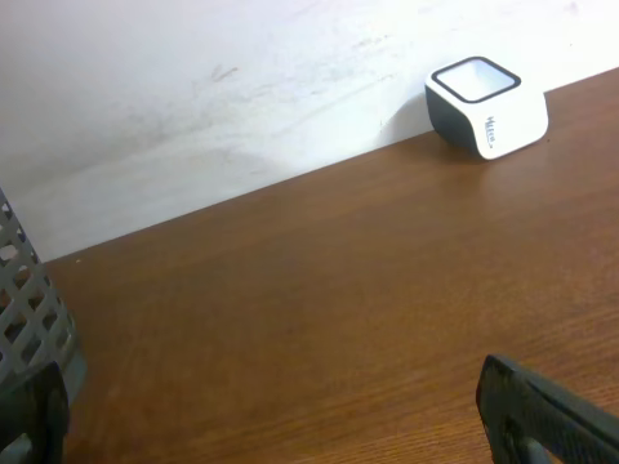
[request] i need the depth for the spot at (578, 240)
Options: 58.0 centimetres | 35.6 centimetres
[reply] 35.6 centimetres
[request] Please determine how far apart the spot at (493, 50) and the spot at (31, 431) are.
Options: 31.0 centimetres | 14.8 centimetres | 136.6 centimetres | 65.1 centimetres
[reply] 65.1 centimetres
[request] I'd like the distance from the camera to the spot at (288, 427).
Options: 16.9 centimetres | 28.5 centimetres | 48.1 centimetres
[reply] 28.5 centimetres
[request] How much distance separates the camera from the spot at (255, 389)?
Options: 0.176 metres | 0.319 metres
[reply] 0.319 metres
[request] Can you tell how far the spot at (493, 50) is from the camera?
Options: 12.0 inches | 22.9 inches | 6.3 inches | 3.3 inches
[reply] 22.9 inches
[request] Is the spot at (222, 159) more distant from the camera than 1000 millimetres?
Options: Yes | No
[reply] No
